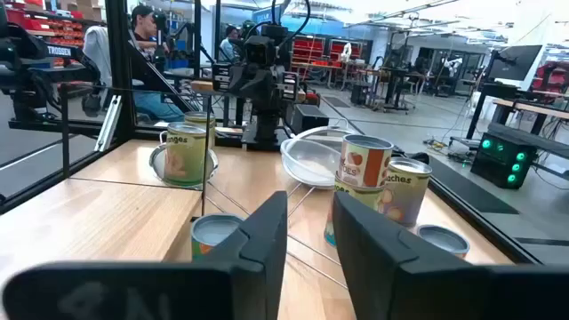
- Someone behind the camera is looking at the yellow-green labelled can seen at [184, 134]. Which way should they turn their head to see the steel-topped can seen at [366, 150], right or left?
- Right.
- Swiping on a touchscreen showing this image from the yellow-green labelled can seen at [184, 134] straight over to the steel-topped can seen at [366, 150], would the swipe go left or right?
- Right.
